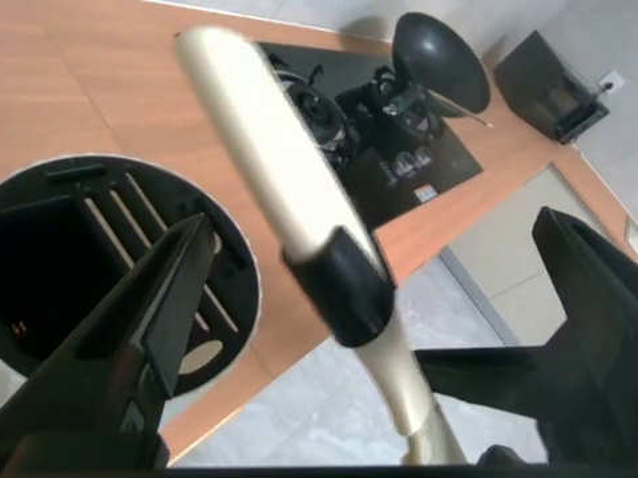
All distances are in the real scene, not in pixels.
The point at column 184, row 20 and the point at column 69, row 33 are 21 centimetres apart.
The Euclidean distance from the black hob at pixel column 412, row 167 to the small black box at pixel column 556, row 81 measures 98 centimetres.
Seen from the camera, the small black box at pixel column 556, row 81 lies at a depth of 150 centimetres.
